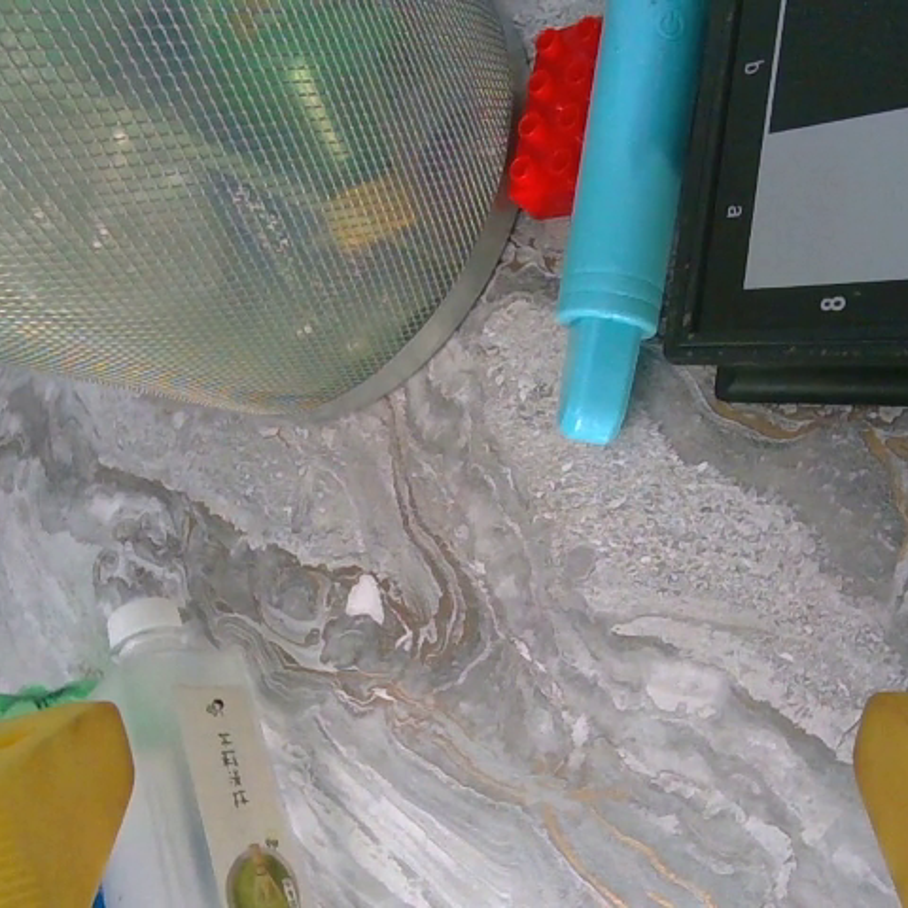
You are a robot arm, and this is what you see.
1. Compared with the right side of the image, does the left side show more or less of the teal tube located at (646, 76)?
less
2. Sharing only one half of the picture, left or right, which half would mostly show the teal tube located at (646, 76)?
right
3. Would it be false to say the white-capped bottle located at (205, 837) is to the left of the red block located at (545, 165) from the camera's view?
no
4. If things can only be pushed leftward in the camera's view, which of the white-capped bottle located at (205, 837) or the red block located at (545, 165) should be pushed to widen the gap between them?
the white-capped bottle
